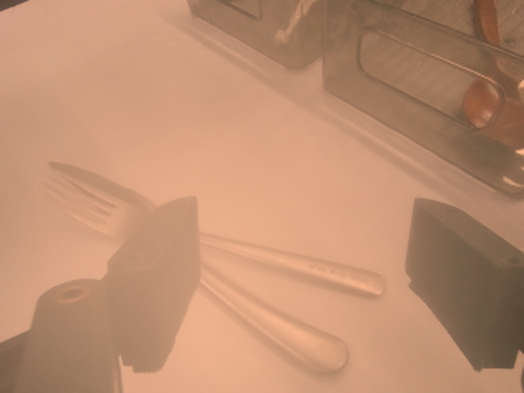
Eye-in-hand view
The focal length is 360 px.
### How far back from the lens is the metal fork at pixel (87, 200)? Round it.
9 inches

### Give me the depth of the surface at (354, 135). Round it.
9 inches

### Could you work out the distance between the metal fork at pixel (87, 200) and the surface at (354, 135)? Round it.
7 inches

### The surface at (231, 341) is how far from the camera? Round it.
7 inches

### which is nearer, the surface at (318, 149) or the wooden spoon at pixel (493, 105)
the wooden spoon at pixel (493, 105)

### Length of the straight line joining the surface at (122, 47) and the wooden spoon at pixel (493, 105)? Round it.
12 inches

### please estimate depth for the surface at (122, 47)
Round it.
13 inches

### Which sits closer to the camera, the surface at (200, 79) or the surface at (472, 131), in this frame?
the surface at (472, 131)

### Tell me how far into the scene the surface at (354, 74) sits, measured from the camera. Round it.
9 inches

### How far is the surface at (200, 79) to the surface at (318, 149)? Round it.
5 inches

